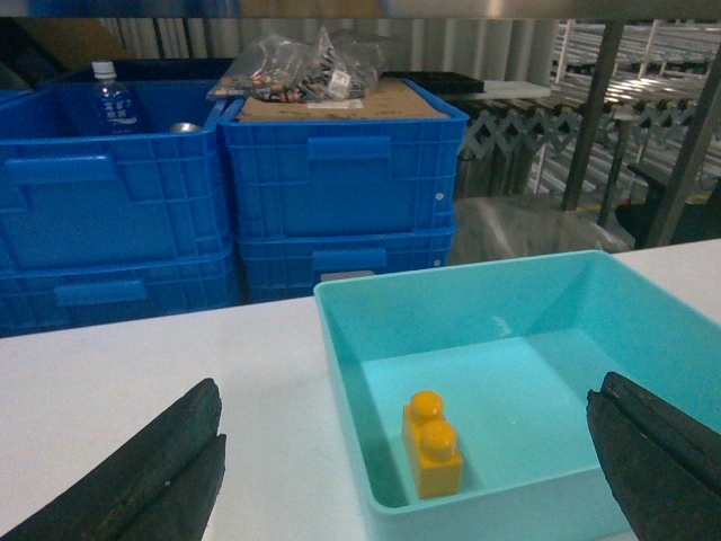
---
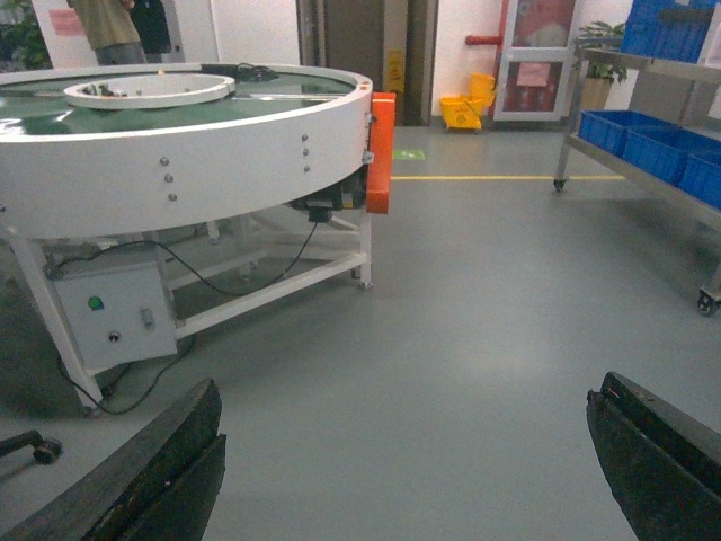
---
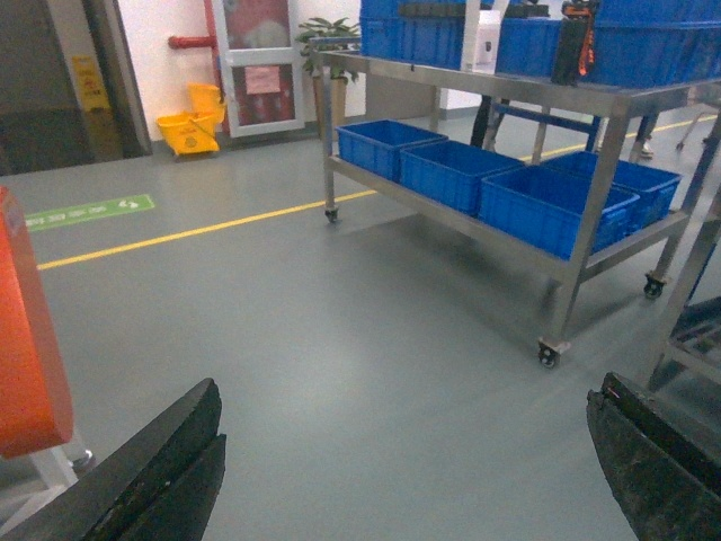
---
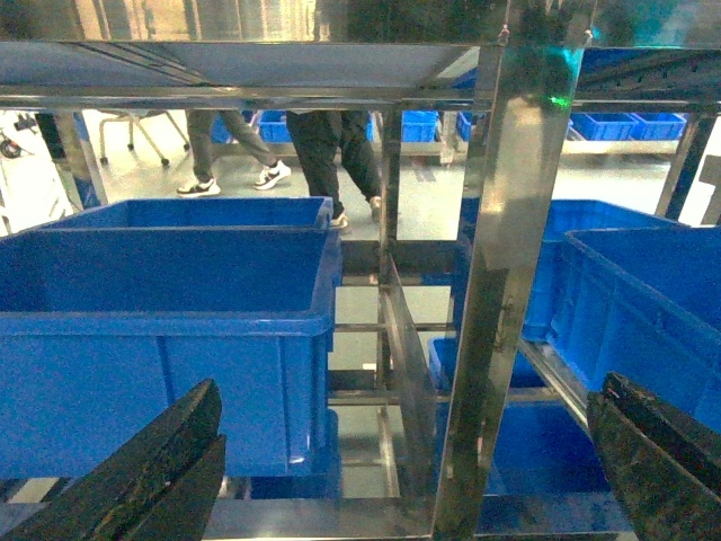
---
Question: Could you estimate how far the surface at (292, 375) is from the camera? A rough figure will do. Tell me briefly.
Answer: 39 centimetres from the camera.

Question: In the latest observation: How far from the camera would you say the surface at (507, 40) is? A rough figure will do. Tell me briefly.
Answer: About 19 centimetres from the camera.

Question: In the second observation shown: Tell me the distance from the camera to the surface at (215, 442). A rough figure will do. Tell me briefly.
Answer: Around 9 centimetres.

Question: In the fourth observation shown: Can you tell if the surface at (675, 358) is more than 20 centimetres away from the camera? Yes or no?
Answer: yes

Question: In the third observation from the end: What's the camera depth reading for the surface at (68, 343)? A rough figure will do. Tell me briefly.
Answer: Its depth is about 128 centimetres.

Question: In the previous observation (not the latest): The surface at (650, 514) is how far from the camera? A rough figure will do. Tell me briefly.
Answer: Roughly 8 centimetres from the viewpoint.

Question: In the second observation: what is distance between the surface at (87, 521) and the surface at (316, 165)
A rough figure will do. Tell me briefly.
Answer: ~137 centimetres

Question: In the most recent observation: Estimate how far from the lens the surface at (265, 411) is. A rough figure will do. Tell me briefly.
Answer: Close to 40 centimetres.

